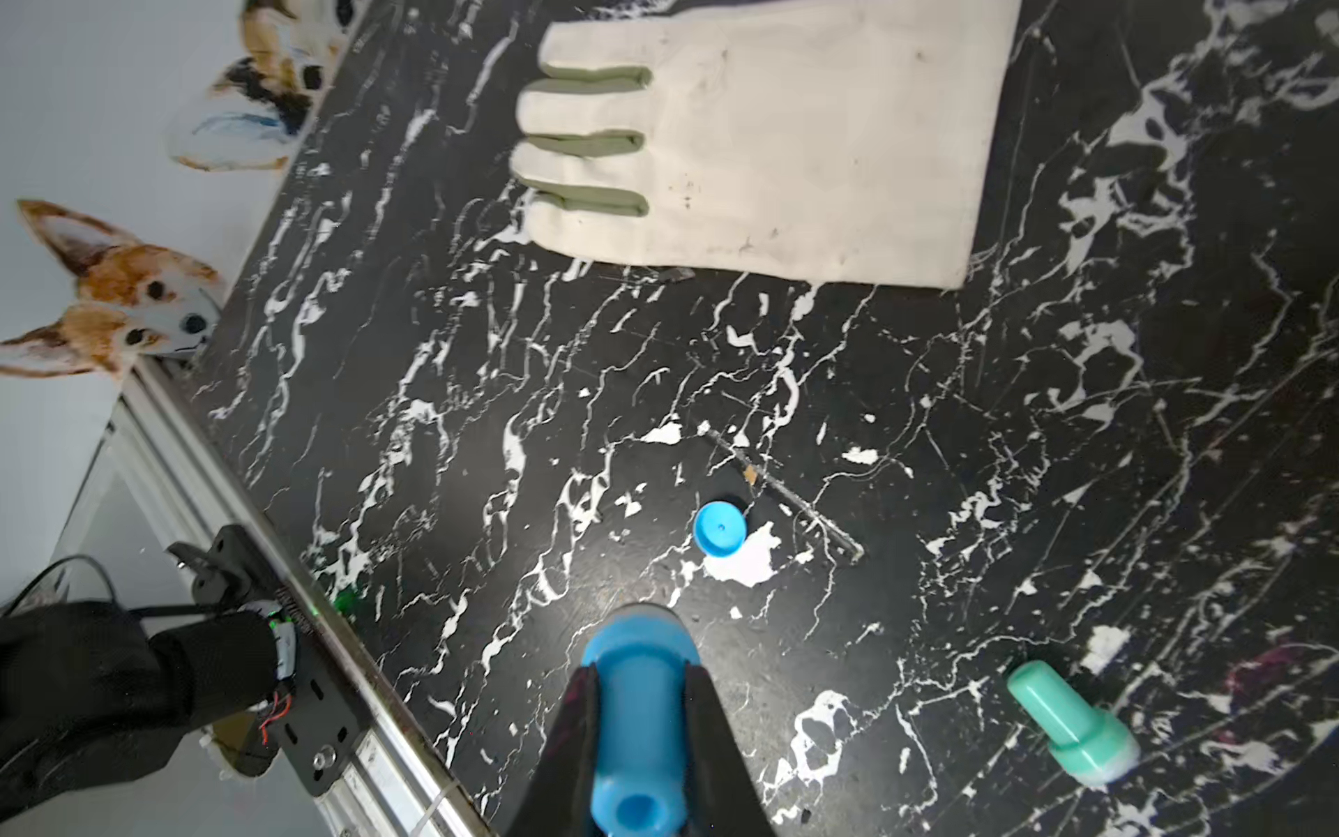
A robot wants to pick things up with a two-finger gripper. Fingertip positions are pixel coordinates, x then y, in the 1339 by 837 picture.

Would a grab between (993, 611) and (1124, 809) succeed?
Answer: Yes

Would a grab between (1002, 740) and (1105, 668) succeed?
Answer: Yes

